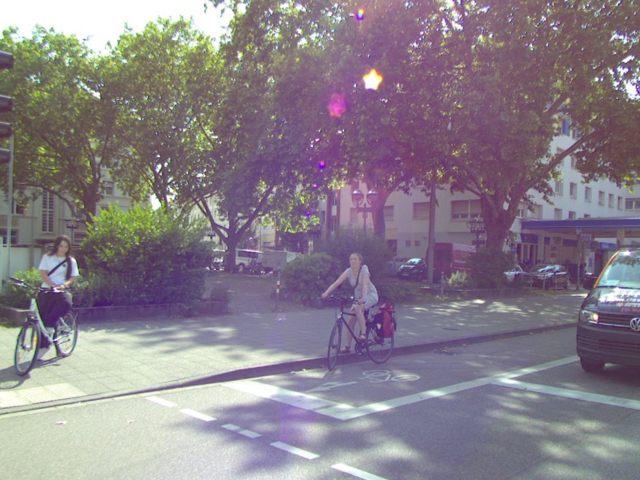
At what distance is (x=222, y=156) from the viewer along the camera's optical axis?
3928 cm

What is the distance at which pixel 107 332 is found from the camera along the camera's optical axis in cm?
966

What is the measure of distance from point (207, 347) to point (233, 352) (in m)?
0.55

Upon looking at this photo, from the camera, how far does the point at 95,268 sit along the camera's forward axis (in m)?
12.3

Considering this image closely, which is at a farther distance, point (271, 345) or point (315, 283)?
point (315, 283)

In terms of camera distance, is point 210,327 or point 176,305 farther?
point 176,305

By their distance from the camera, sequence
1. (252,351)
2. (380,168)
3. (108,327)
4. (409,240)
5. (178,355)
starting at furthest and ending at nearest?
1. (409,240)
2. (380,168)
3. (108,327)
4. (252,351)
5. (178,355)

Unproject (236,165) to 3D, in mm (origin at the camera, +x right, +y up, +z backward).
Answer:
(-5576, 4759, -36901)

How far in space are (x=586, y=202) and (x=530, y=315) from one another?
48.0 meters

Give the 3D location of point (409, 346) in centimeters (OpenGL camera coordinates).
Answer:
(163, -187, -1016)

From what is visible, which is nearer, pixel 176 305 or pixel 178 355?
pixel 178 355

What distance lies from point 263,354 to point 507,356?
4.45m

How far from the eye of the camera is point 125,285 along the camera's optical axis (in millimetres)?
11474

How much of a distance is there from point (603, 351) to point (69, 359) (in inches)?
294

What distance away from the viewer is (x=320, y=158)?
30.4 meters

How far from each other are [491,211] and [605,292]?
22.0m

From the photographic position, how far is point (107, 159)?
174 ft

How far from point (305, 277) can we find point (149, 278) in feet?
17.7

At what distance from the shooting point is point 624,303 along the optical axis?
26.1 feet

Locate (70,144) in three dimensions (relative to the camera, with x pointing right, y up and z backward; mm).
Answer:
(-16785, 6183, -36730)

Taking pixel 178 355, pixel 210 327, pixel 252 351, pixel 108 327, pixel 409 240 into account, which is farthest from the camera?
pixel 409 240

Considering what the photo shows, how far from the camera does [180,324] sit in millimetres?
11059

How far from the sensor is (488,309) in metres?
17.7
